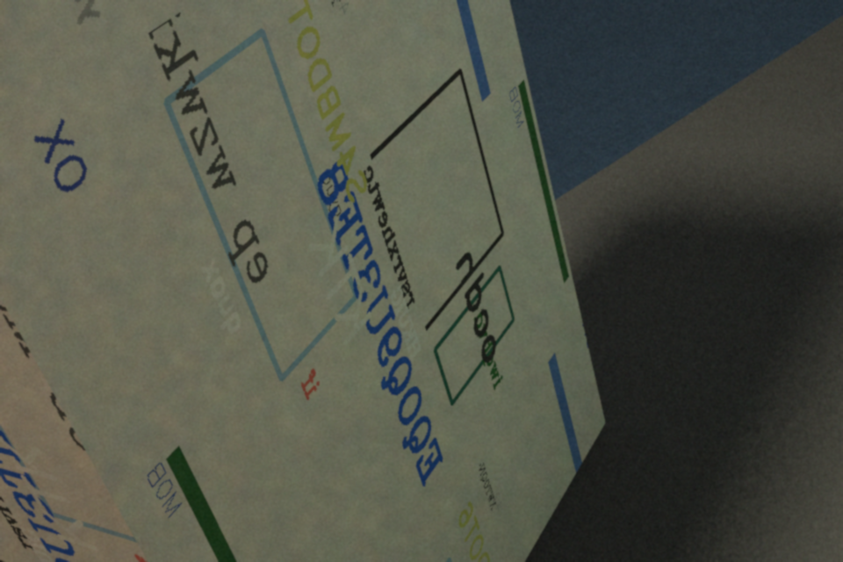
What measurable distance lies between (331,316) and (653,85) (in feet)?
6.27

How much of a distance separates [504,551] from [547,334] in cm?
6.2

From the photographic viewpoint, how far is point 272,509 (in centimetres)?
22.6

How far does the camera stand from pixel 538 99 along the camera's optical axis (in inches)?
84.19

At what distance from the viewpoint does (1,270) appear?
168mm

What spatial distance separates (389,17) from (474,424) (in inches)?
4.25

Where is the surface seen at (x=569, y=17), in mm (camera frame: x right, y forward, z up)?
(324, 2451, 578)

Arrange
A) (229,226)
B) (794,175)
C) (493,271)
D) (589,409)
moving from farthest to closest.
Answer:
(794,175) → (589,409) → (493,271) → (229,226)

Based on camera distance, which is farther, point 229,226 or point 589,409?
point 589,409

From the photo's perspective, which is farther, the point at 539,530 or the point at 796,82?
the point at 796,82

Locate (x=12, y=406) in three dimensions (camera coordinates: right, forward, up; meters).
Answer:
(-0.069, 0.188, -0.021)

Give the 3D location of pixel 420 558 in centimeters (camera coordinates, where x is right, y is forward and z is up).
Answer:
(0.0, 27.5, -6.8)

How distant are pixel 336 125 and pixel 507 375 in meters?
0.10

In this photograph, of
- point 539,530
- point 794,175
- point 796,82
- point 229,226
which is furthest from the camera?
point 796,82

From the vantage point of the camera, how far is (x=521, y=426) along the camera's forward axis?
313 mm

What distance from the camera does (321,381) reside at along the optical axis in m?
0.24

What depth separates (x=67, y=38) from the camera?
17.4cm

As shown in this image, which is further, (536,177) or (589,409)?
(589,409)

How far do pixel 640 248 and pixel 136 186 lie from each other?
0.945ft

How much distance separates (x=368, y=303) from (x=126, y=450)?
72 mm

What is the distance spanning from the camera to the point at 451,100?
26.8cm

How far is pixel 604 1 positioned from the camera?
8.121ft

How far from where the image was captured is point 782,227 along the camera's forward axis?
16.90 inches
